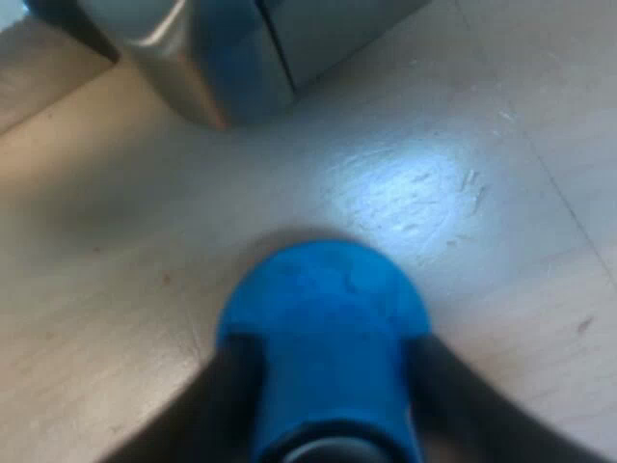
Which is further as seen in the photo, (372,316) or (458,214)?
(458,214)

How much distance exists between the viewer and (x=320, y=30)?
0.106m

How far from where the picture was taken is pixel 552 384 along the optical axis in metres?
0.160

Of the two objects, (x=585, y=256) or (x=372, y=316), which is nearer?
(x=372, y=316)

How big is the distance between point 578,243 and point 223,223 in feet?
0.302

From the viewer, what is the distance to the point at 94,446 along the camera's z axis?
0.496 feet

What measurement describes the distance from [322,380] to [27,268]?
8.8 cm

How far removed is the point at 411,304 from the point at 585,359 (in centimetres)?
5.9

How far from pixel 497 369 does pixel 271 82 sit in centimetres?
9.6

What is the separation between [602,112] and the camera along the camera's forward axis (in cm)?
14.8

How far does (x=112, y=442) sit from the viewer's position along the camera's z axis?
151mm

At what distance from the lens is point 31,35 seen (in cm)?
9.3

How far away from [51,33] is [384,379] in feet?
0.258

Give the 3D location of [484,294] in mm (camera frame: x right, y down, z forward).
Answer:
(44, 13, 154)

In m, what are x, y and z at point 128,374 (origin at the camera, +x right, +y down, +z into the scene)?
(-0.047, 0.032, 0.149)

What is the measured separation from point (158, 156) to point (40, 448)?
0.080 metres

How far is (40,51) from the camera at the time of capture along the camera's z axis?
0.331 feet

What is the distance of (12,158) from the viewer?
0.138 metres

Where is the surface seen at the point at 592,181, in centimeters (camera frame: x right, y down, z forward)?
(7.1, -1.7, 15.1)

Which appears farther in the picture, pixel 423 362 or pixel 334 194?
pixel 334 194

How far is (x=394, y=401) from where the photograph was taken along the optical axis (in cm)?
9.4
